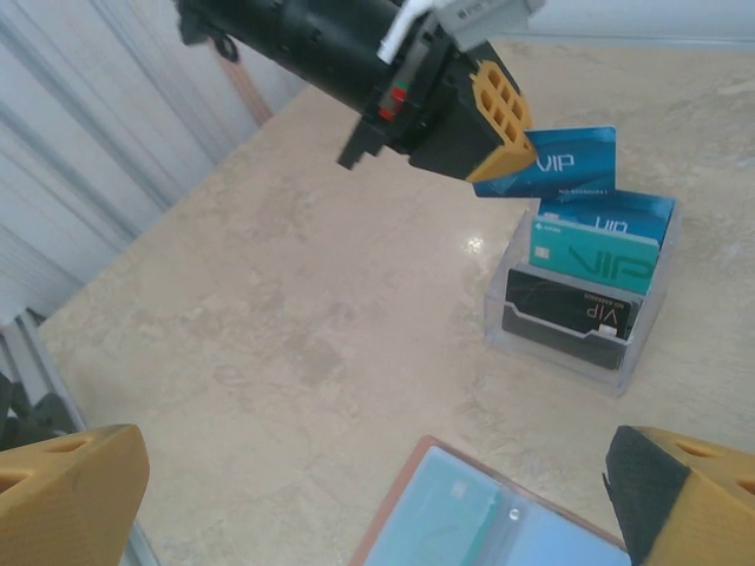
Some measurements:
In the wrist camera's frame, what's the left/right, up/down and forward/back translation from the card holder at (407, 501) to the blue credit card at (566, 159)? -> right 8.7cm, then up 22.1cm, then back 5.3cm
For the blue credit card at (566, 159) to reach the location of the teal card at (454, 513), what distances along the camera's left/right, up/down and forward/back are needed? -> left 5.8cm, then down 22.0cm, then forward 3.5cm
